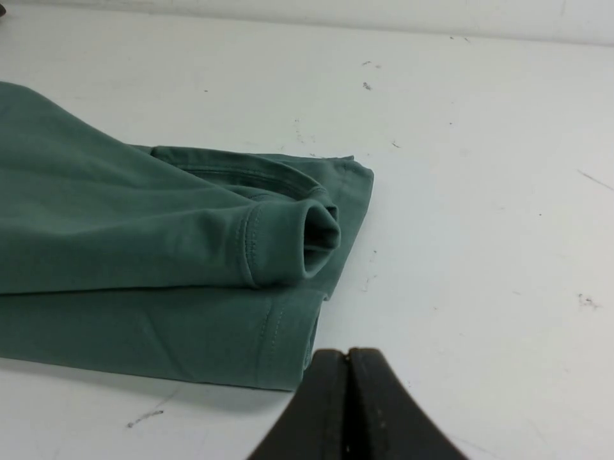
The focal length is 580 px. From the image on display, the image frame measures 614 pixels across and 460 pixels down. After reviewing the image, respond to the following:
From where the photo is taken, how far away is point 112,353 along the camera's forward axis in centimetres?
28.0

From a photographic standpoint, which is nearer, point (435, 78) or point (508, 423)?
point (508, 423)

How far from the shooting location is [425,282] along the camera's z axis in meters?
0.351

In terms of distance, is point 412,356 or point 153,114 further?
point 153,114

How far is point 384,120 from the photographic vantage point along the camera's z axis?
0.542m

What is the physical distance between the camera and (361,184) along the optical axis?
0.412 meters

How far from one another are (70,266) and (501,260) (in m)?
0.253

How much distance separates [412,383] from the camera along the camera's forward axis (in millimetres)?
288

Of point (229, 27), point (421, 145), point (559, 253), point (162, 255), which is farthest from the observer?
point (229, 27)

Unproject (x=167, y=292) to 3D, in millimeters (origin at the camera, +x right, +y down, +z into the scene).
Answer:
(-65, 29, 272)

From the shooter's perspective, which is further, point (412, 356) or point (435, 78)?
point (435, 78)

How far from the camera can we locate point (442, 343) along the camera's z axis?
1.018 ft

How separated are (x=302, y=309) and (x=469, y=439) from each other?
0.096 metres

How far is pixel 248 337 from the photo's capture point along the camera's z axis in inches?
10.25

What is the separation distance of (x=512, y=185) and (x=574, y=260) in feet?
0.311

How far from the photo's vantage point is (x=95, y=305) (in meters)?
0.280

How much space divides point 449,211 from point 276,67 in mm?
318

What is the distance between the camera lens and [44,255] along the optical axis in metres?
0.276

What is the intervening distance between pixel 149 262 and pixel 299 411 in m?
0.188

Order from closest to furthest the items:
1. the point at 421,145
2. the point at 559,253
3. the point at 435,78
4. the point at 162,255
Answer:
the point at 162,255
the point at 559,253
the point at 421,145
the point at 435,78

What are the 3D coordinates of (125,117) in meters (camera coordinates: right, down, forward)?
(-0.165, -0.103, 0.539)

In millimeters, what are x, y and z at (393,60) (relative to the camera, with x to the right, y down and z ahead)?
(100, -195, 669)

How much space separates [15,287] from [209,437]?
4.58 inches
